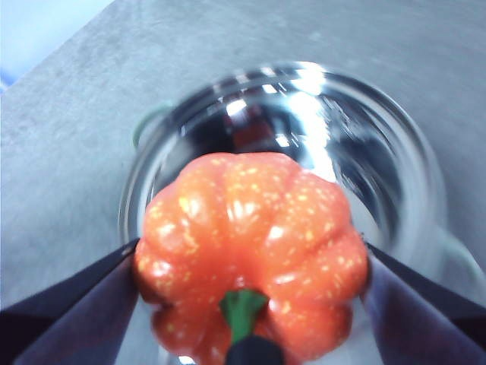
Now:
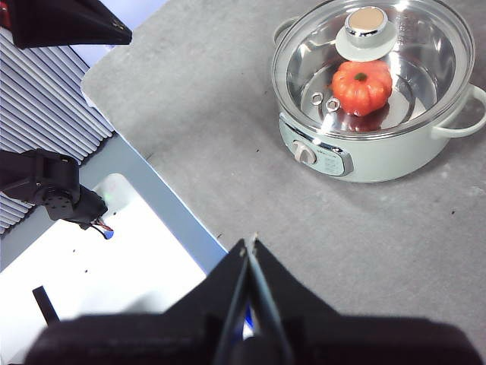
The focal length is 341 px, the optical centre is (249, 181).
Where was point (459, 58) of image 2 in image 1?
[417, 184]
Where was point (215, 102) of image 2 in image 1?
[81, 212]
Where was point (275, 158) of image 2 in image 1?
hidden
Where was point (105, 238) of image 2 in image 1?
out of view
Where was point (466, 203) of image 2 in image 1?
out of view
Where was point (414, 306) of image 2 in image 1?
out of view
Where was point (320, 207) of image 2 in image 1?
out of view
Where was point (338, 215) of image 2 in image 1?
out of view
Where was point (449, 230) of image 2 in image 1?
out of view
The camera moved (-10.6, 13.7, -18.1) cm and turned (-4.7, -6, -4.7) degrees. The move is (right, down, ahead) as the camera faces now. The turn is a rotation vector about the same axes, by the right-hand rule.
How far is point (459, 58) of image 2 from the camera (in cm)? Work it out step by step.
Same point in image 1: (417, 184)
Lens distortion: small
Corrected for the turn = (417, 184) rotated by (4.7, 6, 4.7) degrees = (464, 171)
Shift in y = 171 - 58 = 113 px
Pixels from centre = 171 - 181 = -10 px
Depth = (focal length * move down - pixels from centre * move ahead) / shift = (341 * 13.7 - (-10) * (-18.1)) / 113 = (4671.7 - 181) / 113 = 4490.7 / 113 = 39.7 cm
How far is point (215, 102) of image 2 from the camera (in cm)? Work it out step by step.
Same point in image 1: (81, 212)
Lens distortion: small
Corrected for the turn = (81, 212) rotated by (4.7, 6, 4.7) degrees = (123, 171)
Shift in x = 123 - 215 = -92 px
Pixels from centre = 123 - 249 = -126 px
Depth = (focal length * move right - pixels from centre * move ahead) / shift = (341 * (-10.6) - (-126) * (-18.1)) / (-92) = (-3614.6 - 2280.6) / (-92) = -5895.2 / (-92) = 64.1 cm
